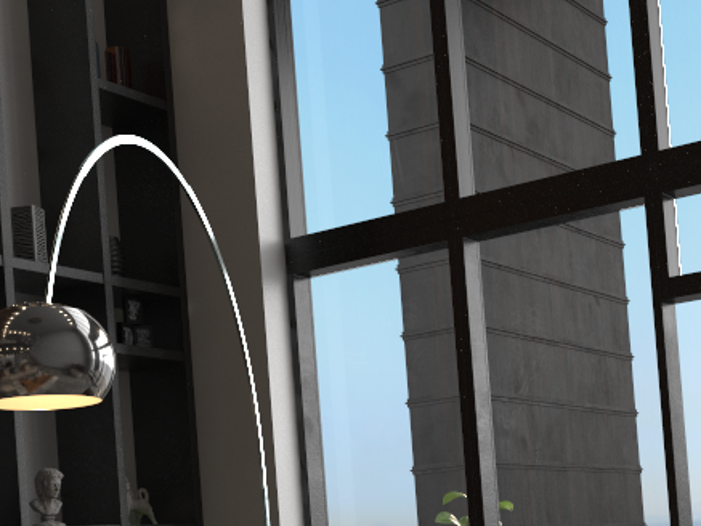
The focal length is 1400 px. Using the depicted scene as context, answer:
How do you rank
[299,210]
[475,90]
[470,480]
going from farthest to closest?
[299,210]
[475,90]
[470,480]

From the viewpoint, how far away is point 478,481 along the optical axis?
545cm

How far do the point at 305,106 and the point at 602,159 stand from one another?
148 cm

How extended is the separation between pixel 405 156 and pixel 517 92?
56 centimetres

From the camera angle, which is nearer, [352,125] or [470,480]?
[470,480]

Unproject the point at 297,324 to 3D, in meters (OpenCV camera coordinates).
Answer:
(-0.23, 0.27, 6.10)

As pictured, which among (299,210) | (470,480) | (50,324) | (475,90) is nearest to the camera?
(50,324)

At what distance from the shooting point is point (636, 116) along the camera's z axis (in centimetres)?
540

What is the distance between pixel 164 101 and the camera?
6.40 metres

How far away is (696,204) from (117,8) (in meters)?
2.86

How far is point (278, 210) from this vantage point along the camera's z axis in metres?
6.20

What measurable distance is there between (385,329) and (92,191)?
1.31 m

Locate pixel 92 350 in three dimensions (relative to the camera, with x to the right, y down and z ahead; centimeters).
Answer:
(-55, 19, 309)

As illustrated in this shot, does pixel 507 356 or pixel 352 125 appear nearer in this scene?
pixel 507 356

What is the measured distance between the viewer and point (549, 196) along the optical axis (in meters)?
5.45

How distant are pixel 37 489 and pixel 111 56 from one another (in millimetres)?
1948

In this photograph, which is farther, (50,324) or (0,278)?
(0,278)

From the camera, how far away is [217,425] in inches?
239

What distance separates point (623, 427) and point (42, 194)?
2632mm

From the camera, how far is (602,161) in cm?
545

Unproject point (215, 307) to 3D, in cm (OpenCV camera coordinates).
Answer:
(-57, 20, 615)

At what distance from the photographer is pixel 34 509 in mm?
5565

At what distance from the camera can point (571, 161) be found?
5.53 m
